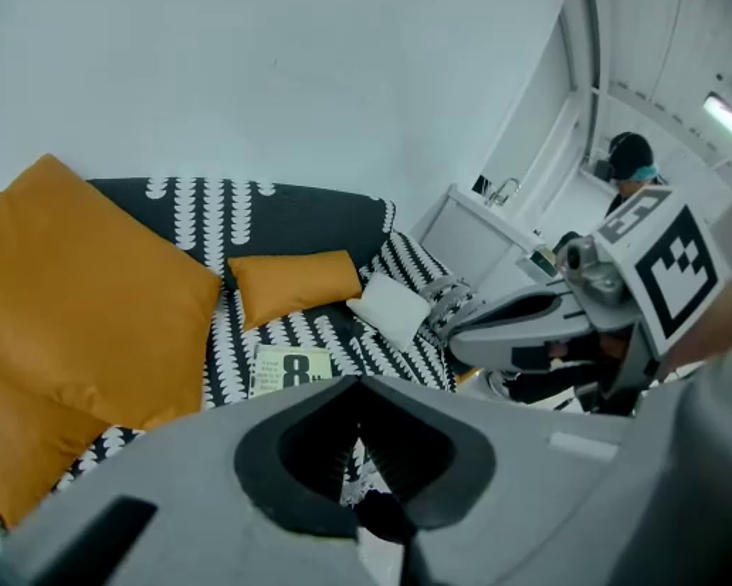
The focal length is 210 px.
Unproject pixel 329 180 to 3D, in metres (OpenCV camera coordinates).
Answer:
(-0.113, -0.353, 0.613)

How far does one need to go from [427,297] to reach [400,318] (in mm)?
148

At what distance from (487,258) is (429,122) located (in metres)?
0.69

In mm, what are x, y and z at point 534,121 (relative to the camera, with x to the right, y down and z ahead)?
(1506, -1467, 1251)

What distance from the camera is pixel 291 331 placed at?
0.53 metres

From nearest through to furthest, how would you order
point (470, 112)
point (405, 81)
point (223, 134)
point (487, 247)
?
point (223, 134), point (405, 81), point (470, 112), point (487, 247)

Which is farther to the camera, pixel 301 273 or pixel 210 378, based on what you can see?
pixel 301 273

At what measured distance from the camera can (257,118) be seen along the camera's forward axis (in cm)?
37.2

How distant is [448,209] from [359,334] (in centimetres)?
87.3

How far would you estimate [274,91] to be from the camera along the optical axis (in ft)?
1.13

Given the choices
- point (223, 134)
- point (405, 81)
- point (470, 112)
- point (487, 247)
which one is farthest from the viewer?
point (487, 247)

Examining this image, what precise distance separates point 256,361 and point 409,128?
0.84 meters

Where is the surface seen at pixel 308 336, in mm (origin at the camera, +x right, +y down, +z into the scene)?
(-148, 116, 541)

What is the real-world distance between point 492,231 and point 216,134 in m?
1.13

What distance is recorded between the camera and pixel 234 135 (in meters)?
0.37

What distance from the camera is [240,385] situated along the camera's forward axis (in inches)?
15.31

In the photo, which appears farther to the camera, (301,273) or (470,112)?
(470,112)

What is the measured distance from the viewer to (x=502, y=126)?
868mm

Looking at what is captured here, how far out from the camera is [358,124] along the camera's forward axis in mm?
520

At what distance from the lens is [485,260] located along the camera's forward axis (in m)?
0.99

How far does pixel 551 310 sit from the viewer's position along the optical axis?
0.407ft

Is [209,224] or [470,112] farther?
[470,112]

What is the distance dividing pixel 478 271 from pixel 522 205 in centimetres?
177.3
